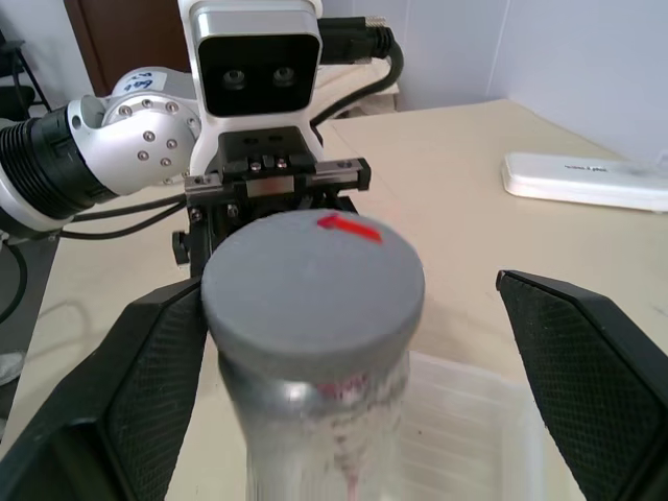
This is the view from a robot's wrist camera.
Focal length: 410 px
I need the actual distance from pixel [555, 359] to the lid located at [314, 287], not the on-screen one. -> 5.0 centimeters or so.
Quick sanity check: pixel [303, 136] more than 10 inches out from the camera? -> No
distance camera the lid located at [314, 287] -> Roughly 8.6 centimeters from the viewpoint.
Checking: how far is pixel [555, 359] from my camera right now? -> Roughly 8.0 centimeters.
